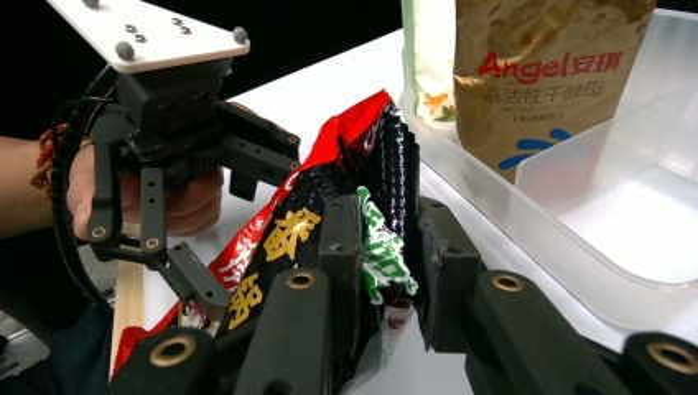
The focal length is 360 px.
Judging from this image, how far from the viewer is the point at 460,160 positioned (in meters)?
0.23

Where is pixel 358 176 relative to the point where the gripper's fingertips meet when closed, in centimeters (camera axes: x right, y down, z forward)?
(-0.6, -1.3, 0.4)

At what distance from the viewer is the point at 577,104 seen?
0.620 ft

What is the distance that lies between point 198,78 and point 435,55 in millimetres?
166

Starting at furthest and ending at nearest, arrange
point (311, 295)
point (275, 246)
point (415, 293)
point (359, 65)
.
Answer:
point (359, 65) > point (275, 246) > point (415, 293) > point (311, 295)

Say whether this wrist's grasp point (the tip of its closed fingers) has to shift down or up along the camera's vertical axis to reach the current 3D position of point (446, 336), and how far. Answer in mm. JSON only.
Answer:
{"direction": "down", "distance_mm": 23}

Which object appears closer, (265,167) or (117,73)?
(117,73)

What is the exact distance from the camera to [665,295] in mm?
139

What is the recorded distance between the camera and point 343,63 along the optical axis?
20.76 inches

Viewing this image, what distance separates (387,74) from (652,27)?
0.907 feet

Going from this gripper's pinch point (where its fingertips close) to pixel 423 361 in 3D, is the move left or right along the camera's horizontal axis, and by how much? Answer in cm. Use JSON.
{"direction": "right", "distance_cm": 3.1}

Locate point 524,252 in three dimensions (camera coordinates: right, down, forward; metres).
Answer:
(0.109, 0.034, 0.221)

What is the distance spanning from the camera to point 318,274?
69 millimetres

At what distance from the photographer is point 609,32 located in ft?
0.54

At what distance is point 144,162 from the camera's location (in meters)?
0.18

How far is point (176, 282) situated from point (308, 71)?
1.437 feet

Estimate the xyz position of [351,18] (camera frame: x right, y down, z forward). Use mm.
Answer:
(5, -314, 627)

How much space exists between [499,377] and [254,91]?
52.3cm

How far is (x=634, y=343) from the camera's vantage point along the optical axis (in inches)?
2.14

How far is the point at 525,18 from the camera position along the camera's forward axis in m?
0.17

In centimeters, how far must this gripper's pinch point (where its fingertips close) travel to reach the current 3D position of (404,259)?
2.6

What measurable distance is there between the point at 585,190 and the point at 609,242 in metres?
0.04

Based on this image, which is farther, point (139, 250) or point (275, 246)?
point (139, 250)

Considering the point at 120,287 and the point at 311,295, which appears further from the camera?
the point at 120,287

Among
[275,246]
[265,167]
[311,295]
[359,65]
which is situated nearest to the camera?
[311,295]

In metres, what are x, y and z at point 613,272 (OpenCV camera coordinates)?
(0.111, 0.031, 0.148)

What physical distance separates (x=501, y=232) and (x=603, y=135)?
80 millimetres
